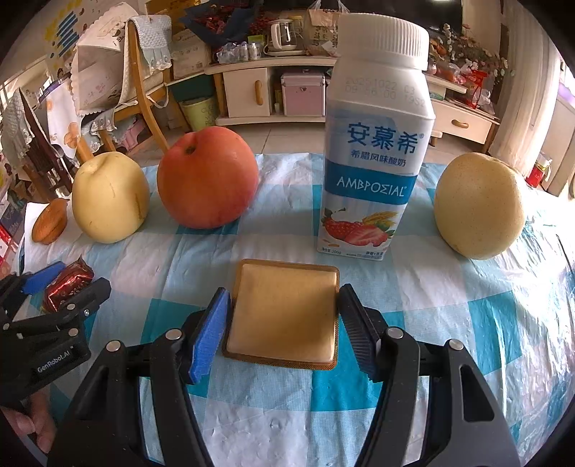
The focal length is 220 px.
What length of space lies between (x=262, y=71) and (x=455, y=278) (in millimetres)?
1145

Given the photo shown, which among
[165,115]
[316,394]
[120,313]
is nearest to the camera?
[316,394]

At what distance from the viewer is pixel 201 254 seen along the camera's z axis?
0.491ft

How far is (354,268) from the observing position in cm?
13.5

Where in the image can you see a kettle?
(282, 33)

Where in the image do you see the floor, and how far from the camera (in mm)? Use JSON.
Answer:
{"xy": [272, 134], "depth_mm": 1119}

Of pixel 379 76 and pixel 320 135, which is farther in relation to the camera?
pixel 320 135

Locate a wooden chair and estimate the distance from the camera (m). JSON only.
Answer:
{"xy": [144, 92], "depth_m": 0.782}

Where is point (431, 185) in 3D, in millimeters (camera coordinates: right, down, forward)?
(144, -48, 177)

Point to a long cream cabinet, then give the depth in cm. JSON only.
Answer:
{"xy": [252, 91], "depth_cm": 95.5}

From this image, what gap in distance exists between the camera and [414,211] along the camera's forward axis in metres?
0.159

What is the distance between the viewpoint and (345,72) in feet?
0.220

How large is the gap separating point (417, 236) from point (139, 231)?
233 mm

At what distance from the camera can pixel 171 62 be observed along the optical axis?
0.881m

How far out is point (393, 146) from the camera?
0.249 feet

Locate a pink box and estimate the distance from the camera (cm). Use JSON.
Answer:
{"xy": [303, 94], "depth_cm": 91.8}

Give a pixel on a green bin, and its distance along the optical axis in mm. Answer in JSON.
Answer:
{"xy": [196, 114], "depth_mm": 1108}

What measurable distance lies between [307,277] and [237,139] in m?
0.099

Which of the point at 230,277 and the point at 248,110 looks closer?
the point at 230,277

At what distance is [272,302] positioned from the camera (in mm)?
110

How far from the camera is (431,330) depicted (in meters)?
0.103

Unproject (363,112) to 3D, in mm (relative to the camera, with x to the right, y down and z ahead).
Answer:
(30, -46, 70)

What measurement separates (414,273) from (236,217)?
13.1cm
